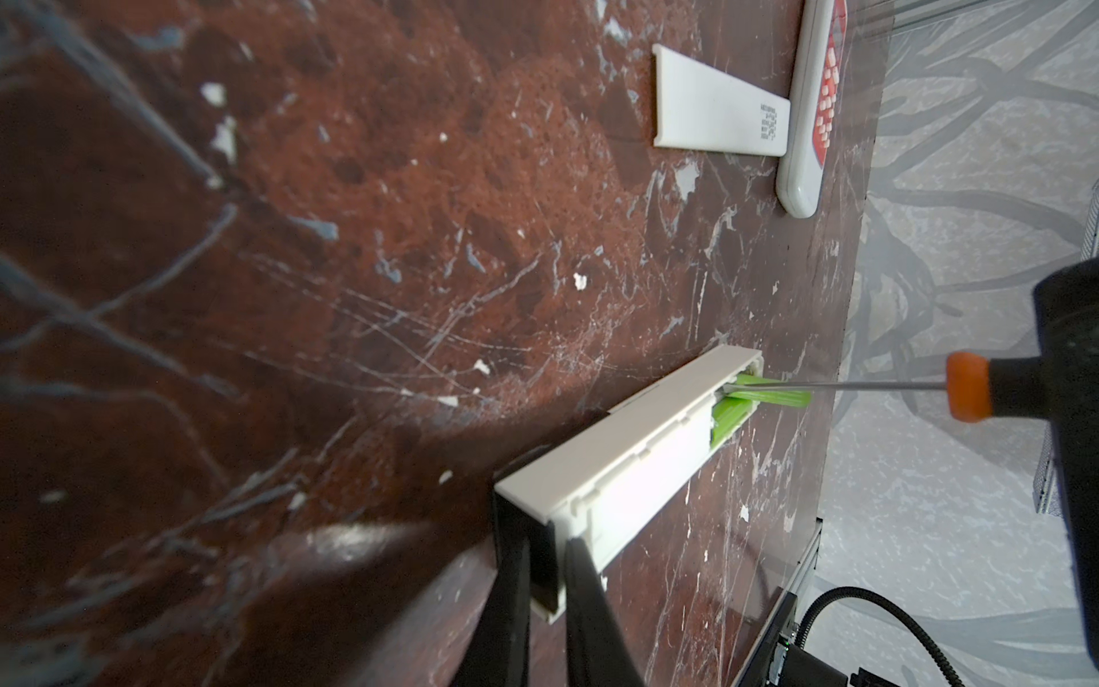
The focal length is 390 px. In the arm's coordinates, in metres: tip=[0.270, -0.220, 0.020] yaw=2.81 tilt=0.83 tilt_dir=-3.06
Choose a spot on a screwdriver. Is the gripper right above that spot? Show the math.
Screwdriver: at (993, 387)
Going straight down, the gripper lands at: (544, 565)
Error right in the picture ≈ 0.100 m
Error up in the picture ≈ 0.036 m
Picture right, in the arm's axes = (cos(yaw), sin(yaw)) = (cos(2.81), sin(2.81)) = (-0.946, 0.326)
Picture up, in the arm's axes = (-sin(yaw), cos(yaw)) = (-0.326, -0.946)
Move = error right · picture right + error up · picture up = 0.100 · (-0.946, 0.326) + 0.036 · (-0.326, -0.946) = (-0.106, -0.001) m
Goal = tip + move = (0.270, -0.220) + (-0.106, -0.001) = (0.164, -0.221) m
Distance to move = √((-0.106)² + (-0.001)²) = 0.106 m
Lined up (within 0.02 m)? 0.106 ≥ 0.02, so no
